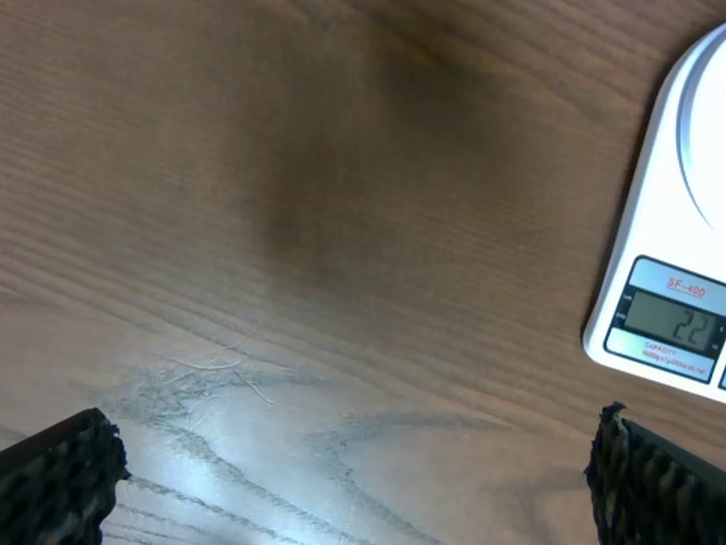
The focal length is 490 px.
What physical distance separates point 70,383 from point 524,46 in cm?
30.4

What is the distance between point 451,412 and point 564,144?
16.4cm

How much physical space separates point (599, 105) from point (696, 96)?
0.05 metres

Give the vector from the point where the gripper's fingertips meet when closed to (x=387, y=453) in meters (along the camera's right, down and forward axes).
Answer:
(0.015, 0.063, 0.169)

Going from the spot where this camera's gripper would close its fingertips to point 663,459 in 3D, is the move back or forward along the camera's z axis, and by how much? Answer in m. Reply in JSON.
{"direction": "back", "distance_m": 0.017}

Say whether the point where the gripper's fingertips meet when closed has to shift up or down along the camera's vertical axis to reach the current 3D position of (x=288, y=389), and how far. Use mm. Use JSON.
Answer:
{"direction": "down", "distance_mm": 28}

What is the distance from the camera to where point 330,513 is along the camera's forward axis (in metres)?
0.26

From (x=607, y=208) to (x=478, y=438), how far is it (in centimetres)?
15.0

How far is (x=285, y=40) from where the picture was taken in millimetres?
261

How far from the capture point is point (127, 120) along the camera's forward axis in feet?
0.82

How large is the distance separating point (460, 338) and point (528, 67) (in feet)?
0.52

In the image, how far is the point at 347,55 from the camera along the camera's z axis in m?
0.27

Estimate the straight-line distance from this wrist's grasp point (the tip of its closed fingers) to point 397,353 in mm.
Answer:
172

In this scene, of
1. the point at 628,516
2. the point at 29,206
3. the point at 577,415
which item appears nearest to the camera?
the point at 628,516

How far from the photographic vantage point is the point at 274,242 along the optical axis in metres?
0.26

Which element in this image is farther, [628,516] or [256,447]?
[256,447]

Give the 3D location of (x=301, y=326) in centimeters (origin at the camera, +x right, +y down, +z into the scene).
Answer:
(-3.2, 2.8, 26.0)

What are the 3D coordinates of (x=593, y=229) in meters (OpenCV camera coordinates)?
(0.131, -0.025, 0.280)

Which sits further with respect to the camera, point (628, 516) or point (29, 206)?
point (29, 206)

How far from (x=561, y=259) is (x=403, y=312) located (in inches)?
3.77

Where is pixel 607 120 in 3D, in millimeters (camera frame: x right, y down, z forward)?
(141, -88, 283)

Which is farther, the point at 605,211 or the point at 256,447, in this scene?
the point at 605,211

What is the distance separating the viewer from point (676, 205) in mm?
261

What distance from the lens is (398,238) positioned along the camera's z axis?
0.27 metres

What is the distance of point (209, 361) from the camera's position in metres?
0.25

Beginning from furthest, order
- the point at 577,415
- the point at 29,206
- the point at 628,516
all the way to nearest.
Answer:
the point at 577,415 > the point at 29,206 > the point at 628,516

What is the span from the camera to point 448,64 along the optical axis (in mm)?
272
